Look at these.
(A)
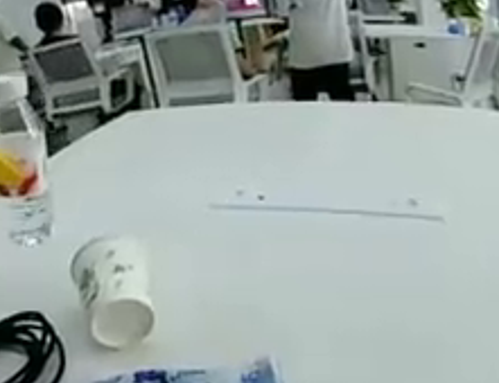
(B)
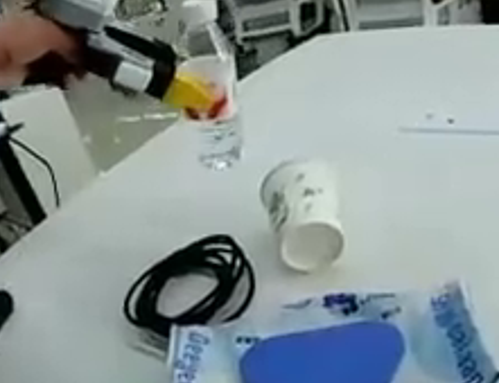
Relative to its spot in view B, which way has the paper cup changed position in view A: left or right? Left
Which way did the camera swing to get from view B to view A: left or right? Right
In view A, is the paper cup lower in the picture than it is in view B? Yes
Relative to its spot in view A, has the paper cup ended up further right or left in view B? Right
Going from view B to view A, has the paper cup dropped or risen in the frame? Dropped
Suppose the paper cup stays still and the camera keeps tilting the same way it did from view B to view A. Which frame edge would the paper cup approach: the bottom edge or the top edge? The bottom edge
